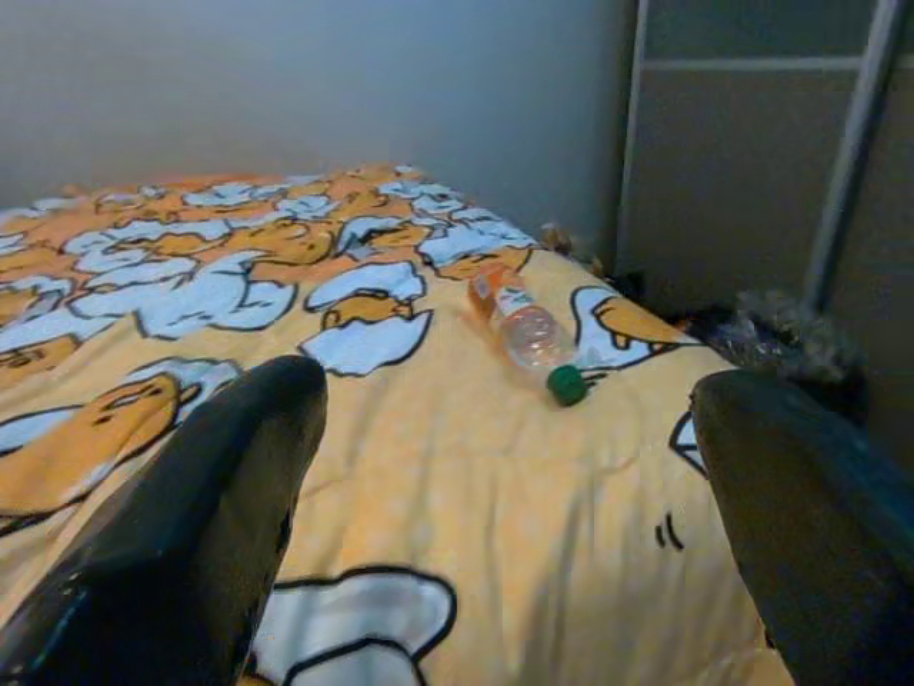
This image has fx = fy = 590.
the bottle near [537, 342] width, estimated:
5 cm
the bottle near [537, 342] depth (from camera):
51 cm
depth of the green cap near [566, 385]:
46 cm
